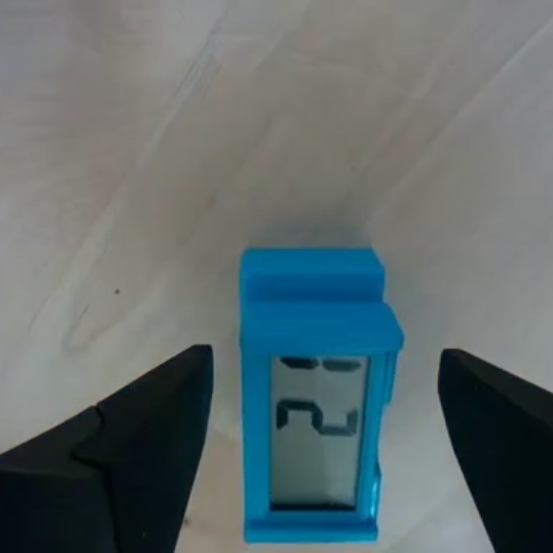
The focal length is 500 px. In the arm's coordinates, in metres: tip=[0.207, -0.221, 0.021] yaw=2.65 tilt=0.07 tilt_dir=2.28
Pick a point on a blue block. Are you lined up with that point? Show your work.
Blue block: pixel (318, 395)
Going straight down, the gripper lands at: (323, 367)
Gap right in the image ≈ -0.001 m
Gap up in the image ≈ -0.007 m
Image right, in the arm's axes = (cos(yaw), sin(yaw)) = (cos(2.65), sin(2.65)) = (-0.882, 0.472)
Image up, in the arm's axes = (-sin(yaw), cos(yaw)) = (-0.472, -0.882)
Move = gap right * image right + gap up * image up = -0.001 * (-0.882, 0.472) + (-0.007) * (-0.472, -0.882) = (0.004, 0.006) m
Goal = tip + move = (0.207, -0.221) + (0.004, 0.006) = (0.211, -0.215) m
Distance to move = sqrt(0.004^2 + 0.006^2) = 0.007 m
Lined up (within 0.02 m)? 0.007 < 0.02, so yes
